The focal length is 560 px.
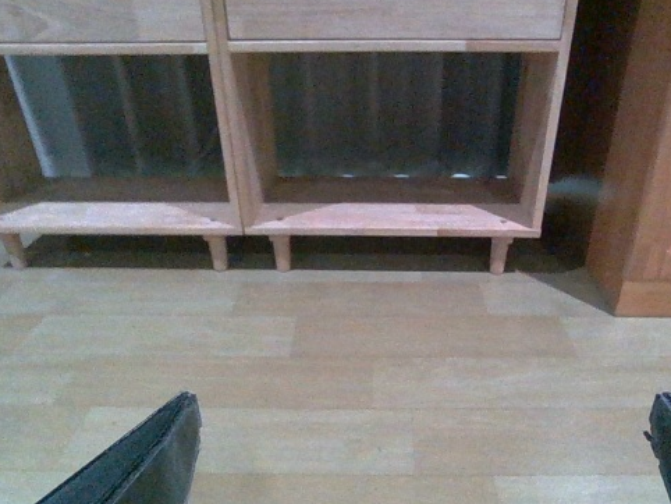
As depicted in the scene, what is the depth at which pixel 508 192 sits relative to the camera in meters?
1.268

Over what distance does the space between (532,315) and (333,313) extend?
37.3cm

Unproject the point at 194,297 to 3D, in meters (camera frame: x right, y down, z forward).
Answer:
(-0.275, 0.090, 1.102)

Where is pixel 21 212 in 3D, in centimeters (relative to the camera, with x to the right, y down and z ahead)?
(-67.3, -8.3, 124.4)

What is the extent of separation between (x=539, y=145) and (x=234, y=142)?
23.53 inches

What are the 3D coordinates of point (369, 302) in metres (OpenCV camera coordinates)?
(0.067, 0.099, 1.069)

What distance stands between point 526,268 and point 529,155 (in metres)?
0.235

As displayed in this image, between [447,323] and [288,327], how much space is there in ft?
0.951

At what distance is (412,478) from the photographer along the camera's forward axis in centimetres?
71.4

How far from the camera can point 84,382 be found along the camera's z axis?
905 mm

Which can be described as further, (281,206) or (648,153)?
(281,206)

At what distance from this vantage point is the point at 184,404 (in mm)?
93

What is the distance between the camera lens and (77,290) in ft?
3.745

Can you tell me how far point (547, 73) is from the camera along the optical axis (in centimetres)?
104.0

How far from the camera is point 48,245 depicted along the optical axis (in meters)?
1.316

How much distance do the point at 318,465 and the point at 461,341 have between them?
0.353 meters

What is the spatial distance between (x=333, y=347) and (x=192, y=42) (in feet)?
1.935

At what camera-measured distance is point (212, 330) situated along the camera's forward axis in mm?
1009

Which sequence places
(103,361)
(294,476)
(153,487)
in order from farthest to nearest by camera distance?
(103,361)
(294,476)
(153,487)

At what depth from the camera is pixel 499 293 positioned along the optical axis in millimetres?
1077

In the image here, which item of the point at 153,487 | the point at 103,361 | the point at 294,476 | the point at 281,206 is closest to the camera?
the point at 153,487

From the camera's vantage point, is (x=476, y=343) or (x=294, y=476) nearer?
(x=294, y=476)

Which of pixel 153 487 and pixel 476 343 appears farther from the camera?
pixel 476 343
